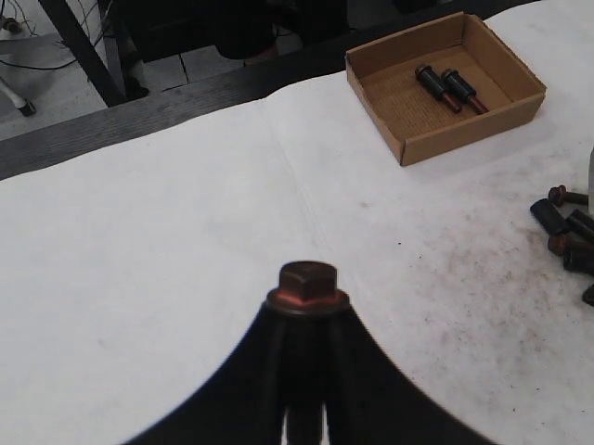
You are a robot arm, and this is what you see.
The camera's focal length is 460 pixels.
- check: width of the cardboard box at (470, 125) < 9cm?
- no
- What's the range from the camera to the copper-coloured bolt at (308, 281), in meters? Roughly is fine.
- 0.11m
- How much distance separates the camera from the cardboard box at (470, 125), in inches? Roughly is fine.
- 18in
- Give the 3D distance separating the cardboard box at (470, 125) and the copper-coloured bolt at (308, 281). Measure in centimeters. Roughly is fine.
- 40cm
